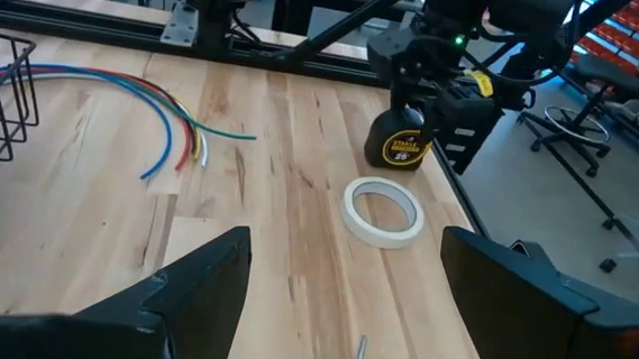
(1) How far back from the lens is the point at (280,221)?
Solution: Approximately 40.1 cm
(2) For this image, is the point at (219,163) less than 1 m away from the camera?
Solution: Yep
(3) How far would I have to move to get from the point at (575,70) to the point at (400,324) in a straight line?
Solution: Approximately 255.1 cm
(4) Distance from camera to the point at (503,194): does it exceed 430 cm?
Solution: Nope
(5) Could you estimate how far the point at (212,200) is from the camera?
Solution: Approximately 40.1 cm
